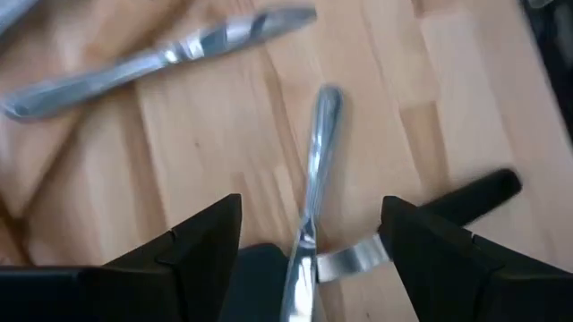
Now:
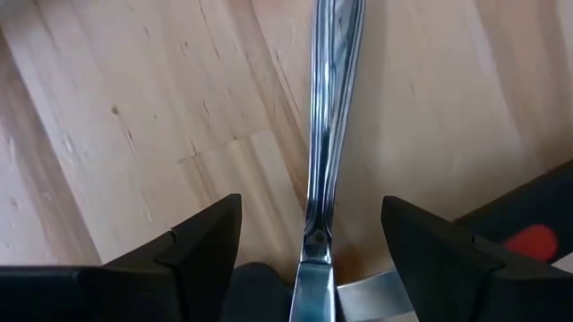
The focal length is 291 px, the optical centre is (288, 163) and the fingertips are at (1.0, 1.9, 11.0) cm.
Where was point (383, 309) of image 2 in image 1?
[339, 272]
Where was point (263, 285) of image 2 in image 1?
[269, 258]
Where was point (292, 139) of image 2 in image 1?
[297, 174]
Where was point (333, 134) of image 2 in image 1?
[321, 172]
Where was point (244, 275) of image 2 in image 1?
[255, 251]
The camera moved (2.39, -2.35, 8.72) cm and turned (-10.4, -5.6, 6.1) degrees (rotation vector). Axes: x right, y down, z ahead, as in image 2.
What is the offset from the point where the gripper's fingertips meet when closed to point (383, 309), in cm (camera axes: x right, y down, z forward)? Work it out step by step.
In image 1: (339, 272)
Lens distortion: small
Without the rotation = (339, 272) rotated by (10.4, 5.6, -6.1) degrees = (374, 210)
Parallax in y = 210 - 309 = -99 px
Pixels from centre = 210 - 163 = 47 px
Depth = (focal length * move down - pixels from centre * move ahead) / parallax = (291 * (-2.35) - 47 * 8.72) / (-99) = (-683.85 - 409.84) / (-99) = -1093.69 / (-99) = 11.0 cm
Right of the camera = (x - centre x) * depth / focal length = (383 - 288) * 11.0 / 291 = 3.6 cm
Down from the camera = (y - centre y) * depth / focal length = (309 - 163) * 11.0 / 291 = 5.5 cm
Offset = (right, down, depth) - fingertips = (3.6, 5.5, 11.0) - (1.0, 1.9, 11.0) = (2.6, 3.6, 0.0) cm
Between the fingers? no
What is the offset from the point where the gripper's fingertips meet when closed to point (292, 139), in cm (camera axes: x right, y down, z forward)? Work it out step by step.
In image 1: (297, 174)
Lens distortion: small
Without the rotation = (297, 174) rotated by (10.4, 5.6, -6.1) degrees = (324, 118)
Parallax in x = 324 - 292 = 32 px
Pixels from centre = 324 - 288 = 36 px
Depth = (focal length * move right - pixels from centre * move ahead) / parallax = (291 * 2.39 - 36 * 8.72) / 32 = (695.49 - 313.92) / 32 = 381.57 / 32 = 11.9 cm
Right of the camera = (x - centre x) * depth / focal length = (292 - 288) * 11.9 / 291 = 0.2 cm
Down from the camera = (y - centre y) * depth / focal length = (139 - 163) * 11.9 / 291 = -1.0 cm
Offset = (right, down, depth) - fingertips = (0.2, -1.0, 11.9) - (1.0, 1.9, 11.0) = (-0.8, -2.9, 0.9) cm
Between the fingers? no
